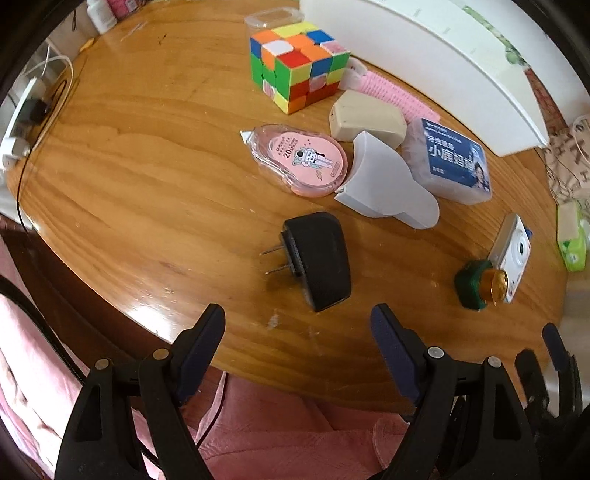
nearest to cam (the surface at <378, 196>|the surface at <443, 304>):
the surface at <378, 196>
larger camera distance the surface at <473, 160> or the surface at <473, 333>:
the surface at <473, 333>
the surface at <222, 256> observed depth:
15.3 cm
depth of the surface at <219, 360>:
14.8 cm
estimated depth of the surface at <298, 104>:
15.5 cm
